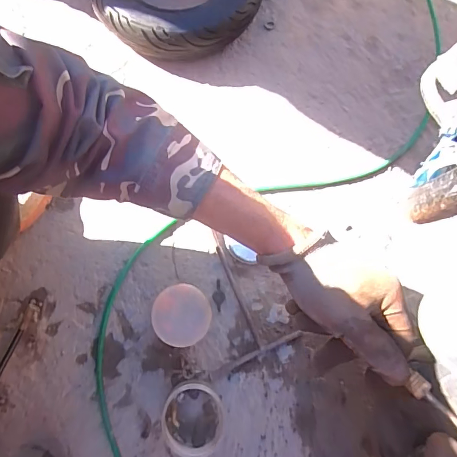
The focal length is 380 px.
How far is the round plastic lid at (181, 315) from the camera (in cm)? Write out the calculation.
Opposite edges: (181, 283), (181, 348)
Real span ≈ 9.2 cm
Apparent span = 348 - 283 = 65 px
Depth = focal length · real span / apparent span = 380 · 9.2 / 65 = 53.8 cm
